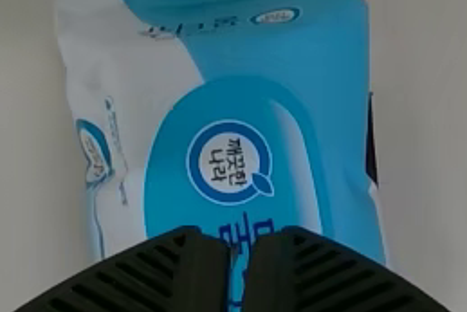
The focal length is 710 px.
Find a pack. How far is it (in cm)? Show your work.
Position in the image: (235, 107)
Edge pixels: (84, 164), (372, 120)
Apparent span = sqrt((372 - 84)**2 + (164 - 120)**2) = 291 px
Physical span ~ 7.4 cm
Distance = focal length * physical span / apparent span = 710 * 7.4 / 291 = 18.1 cm
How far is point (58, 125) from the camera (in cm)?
21.4
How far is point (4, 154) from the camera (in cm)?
21.5
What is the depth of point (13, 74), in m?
0.210
